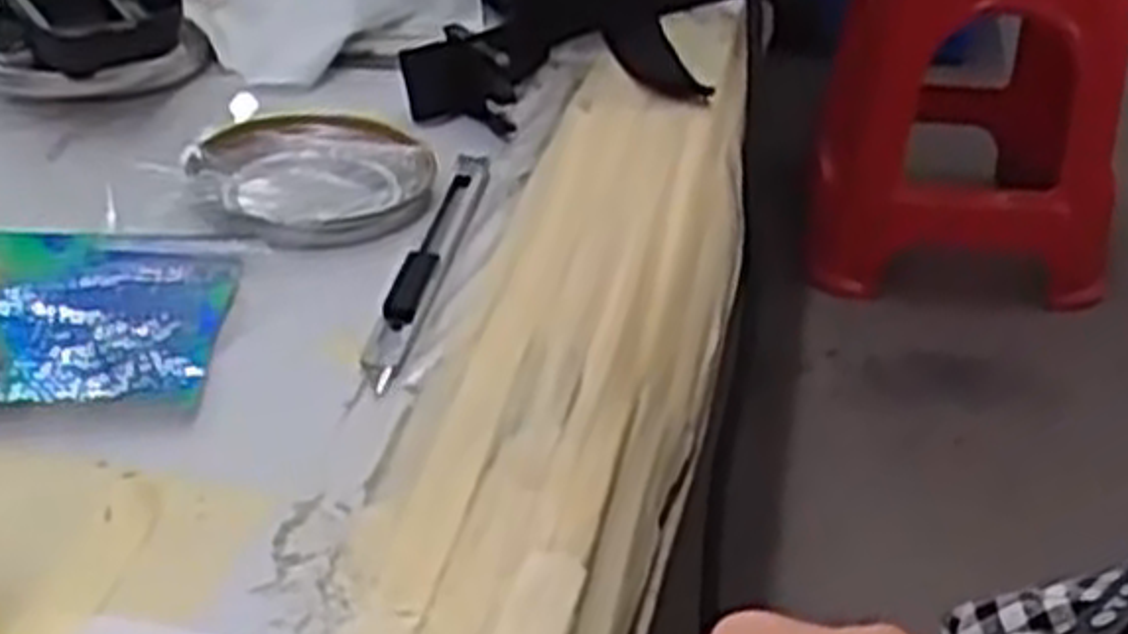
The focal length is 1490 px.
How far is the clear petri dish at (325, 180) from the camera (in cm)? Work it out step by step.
Edge pixels: (186, 178), (436, 178)
Real size parallel to the image plane ≈ 8.2 cm
Apparent size = 436 - 186 = 250 px
Depth = focal length * real size / apparent size = 1490 * 8.2 / 250 = 48.9 cm
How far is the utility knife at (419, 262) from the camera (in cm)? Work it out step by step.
Edge pixels: (479, 156), (369, 385)
Real size parallel to the image plane ≈ 7.7 cm
Apparent size = sqrt((479 - 369)^2 + (385 - 156)^2) = 254 px
Depth = focal length * real size / apparent size = 1490 * 7.7 / 254 = 45.2 cm
